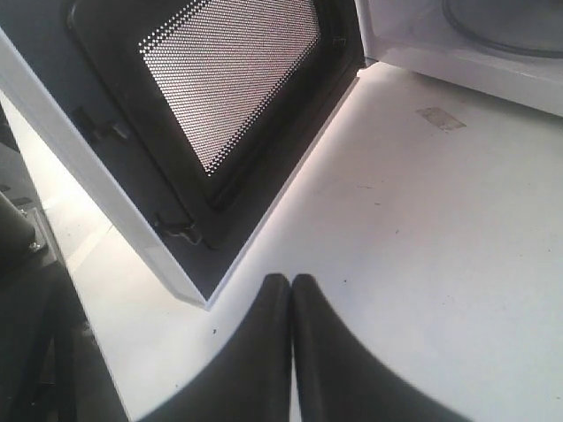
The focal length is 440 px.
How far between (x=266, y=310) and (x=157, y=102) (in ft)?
0.68

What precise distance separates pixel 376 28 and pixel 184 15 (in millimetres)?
237

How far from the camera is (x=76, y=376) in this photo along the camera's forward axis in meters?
0.35

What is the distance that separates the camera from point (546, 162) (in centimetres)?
35.9

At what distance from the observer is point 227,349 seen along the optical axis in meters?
0.08

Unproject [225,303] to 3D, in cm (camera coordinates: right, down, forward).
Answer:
(-4.4, 7.3, 34.6)

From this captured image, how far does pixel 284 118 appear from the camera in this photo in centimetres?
40.9

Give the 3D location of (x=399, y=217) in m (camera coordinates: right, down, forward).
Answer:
(0.097, 0.005, 0.359)

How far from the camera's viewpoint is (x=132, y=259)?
0.41 m

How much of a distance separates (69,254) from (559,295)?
0.42m

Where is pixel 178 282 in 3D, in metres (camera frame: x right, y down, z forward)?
(-0.075, 0.052, 0.319)

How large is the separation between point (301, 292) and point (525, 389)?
21.1 centimetres

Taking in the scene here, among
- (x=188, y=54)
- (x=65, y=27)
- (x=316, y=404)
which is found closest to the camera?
(x=316, y=404)

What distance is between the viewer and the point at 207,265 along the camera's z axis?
0.33m

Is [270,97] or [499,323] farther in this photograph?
[270,97]

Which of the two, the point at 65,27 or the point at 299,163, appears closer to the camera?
the point at 65,27

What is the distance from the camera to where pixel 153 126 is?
0.868 ft

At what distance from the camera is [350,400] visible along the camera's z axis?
0.07m

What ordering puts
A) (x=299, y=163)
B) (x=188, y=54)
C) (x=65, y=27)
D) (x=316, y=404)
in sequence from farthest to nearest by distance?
(x=299, y=163) → (x=188, y=54) → (x=65, y=27) → (x=316, y=404)

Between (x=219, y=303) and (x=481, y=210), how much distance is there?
8.54 inches

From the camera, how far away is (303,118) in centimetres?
41.8

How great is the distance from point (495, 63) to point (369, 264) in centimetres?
21.2

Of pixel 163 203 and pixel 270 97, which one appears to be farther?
pixel 270 97
